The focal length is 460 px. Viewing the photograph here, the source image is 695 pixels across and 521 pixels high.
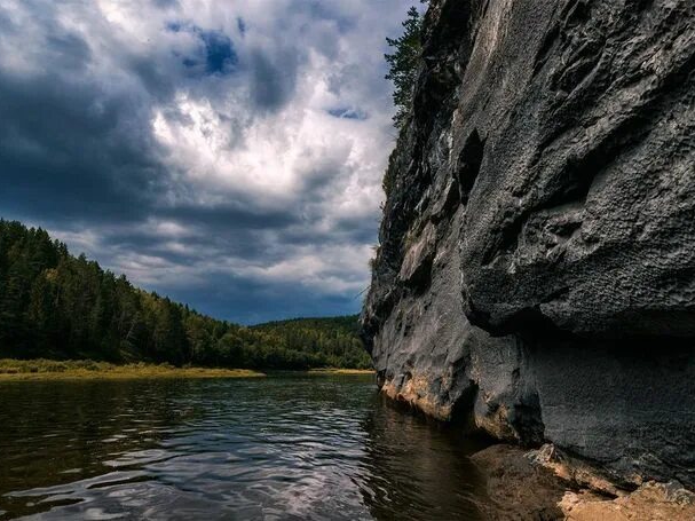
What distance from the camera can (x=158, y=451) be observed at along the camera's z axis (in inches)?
676

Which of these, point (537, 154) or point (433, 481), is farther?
point (433, 481)

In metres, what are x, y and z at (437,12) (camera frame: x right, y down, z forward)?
(5.08, -13.89, 25.79)

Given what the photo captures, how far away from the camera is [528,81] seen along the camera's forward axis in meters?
11.3

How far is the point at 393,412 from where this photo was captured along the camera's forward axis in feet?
111

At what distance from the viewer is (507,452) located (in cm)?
1613

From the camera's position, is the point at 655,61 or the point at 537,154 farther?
the point at 537,154

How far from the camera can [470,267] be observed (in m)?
14.7

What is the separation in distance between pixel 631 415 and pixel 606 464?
60.7 inches

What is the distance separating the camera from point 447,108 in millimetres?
28420

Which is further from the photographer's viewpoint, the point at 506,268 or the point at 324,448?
the point at 324,448

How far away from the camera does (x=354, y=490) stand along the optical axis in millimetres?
12749

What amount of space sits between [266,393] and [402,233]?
25.6 meters

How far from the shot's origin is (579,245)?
31.5ft

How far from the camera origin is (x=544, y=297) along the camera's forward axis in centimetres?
1146

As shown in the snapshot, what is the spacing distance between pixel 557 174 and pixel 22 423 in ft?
84.6

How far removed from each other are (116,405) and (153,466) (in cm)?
2137

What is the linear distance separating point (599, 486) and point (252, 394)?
44.8 meters

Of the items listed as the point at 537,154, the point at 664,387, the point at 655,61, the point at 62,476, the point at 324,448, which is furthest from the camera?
the point at 324,448

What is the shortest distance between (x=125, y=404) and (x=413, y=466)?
26.3 meters

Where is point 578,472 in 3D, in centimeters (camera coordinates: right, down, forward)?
(593, 542, 1171)

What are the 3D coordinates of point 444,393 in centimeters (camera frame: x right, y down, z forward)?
(512, 696, 2415)

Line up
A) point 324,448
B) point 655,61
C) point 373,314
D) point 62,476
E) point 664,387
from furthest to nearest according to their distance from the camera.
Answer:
point 373,314 → point 324,448 → point 62,476 → point 664,387 → point 655,61
